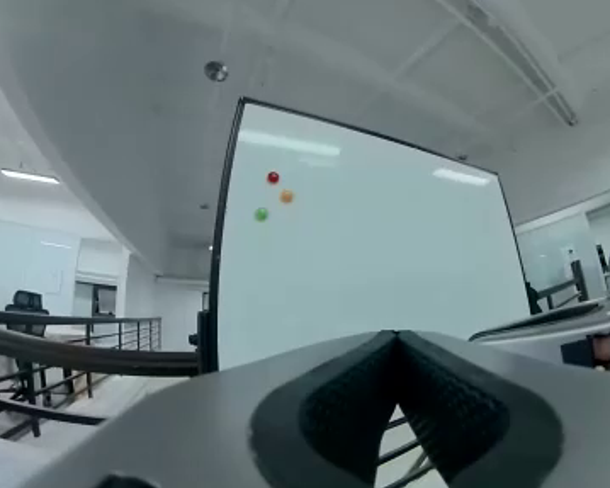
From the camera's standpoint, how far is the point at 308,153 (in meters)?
0.714

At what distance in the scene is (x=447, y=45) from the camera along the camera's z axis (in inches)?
71.62

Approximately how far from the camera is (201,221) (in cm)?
520.4

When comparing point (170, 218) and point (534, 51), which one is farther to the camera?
point (170, 218)

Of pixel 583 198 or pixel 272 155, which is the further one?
pixel 583 198

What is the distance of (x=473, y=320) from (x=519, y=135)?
3864 mm

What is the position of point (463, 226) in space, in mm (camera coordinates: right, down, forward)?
(578, -53, 824)

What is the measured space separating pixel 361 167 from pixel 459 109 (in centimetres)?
293.5

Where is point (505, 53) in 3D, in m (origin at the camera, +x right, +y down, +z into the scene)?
(1.873, -1.939, 1.593)

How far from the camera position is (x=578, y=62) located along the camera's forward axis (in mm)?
1341

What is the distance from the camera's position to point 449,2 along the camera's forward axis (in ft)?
4.330

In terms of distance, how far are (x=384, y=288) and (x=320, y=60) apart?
2.548 m

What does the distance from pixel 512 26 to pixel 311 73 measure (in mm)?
2110

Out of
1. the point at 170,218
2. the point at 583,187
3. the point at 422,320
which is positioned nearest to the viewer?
the point at 422,320

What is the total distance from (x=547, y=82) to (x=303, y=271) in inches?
138.06

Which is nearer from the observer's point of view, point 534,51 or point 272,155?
point 272,155

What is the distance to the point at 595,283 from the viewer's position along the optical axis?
2.498 m

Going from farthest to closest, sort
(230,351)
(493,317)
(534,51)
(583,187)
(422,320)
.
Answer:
(583,187) > (534,51) > (493,317) > (422,320) > (230,351)

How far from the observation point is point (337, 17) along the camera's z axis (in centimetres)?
181.7

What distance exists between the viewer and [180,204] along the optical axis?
4.722m

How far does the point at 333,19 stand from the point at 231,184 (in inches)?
88.31

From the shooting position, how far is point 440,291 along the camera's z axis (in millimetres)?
724

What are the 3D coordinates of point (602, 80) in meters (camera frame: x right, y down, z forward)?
(3.626, -2.089, 1.377)
